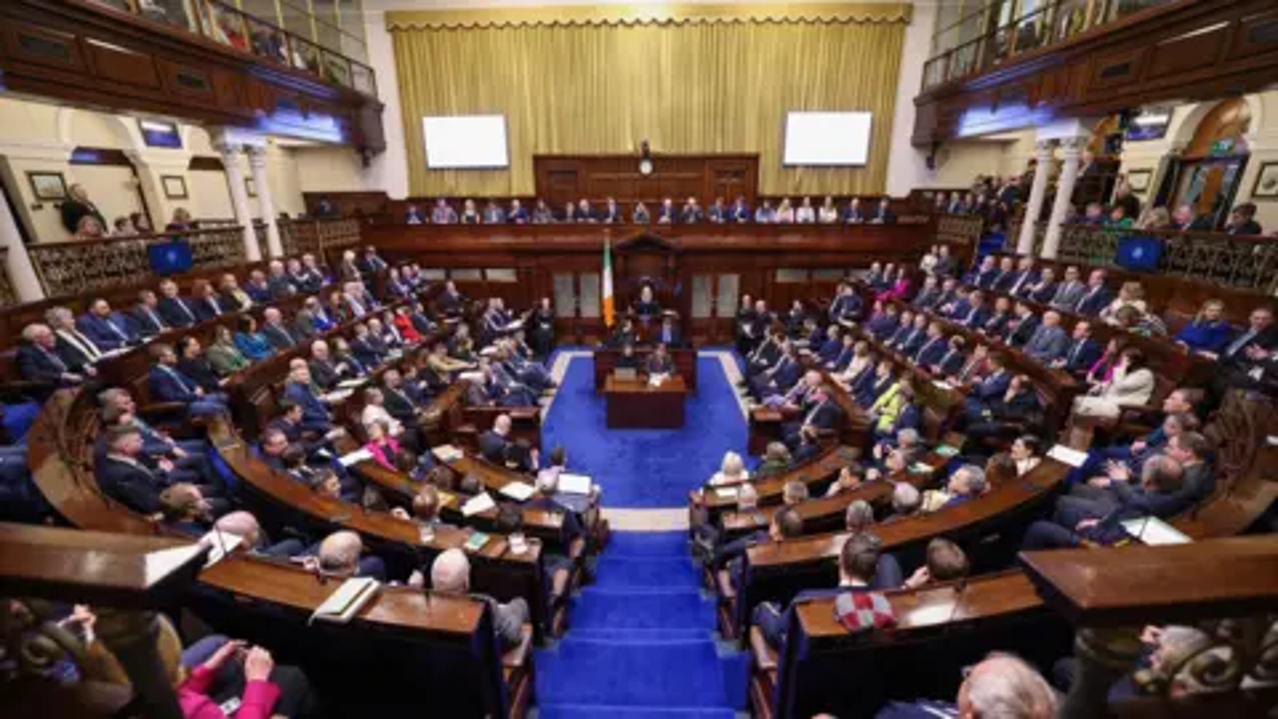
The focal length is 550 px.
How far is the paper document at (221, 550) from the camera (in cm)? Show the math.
Edge pixels: (203, 565), (243, 541)
Real span: about 22.7 cm
Apparent span = sqrt((243 - 203)^2 + (565 - 541)^2) = 47 px
Distance from the camera = focal length * real span / apparent span = 550 * 22.7 / 47 = 265.6 cm
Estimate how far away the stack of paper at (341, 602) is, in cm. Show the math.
Edge pixels: (310, 619), (381, 582)
Real span: about 33.9 cm
Apparent span = sqrt((381 - 310)^2 + (619 - 582)^2) = 80 px
Distance from the camera = focal length * real span / apparent span = 550 * 33.9 / 80 = 233.1 cm
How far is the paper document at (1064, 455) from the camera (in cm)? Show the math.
Edge pixels: (1047, 450), (1085, 462)
Real span: about 28.0 cm
Apparent span = sqrt((1085 - 1047)^2 + (462 - 450)^2) = 40 px
Distance from the camera = focal length * real span / apparent span = 550 * 28.0 / 40 = 385.0 cm
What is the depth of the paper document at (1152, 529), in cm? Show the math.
Edge pixels: (1120, 523), (1192, 540)
Real span: about 38.7 cm
Apparent span = sqrt((1192 - 1120)^2 + (540 - 523)^2) = 74 px
Distance from the camera = focal length * real span / apparent span = 550 * 38.7 / 74 = 287.6 cm
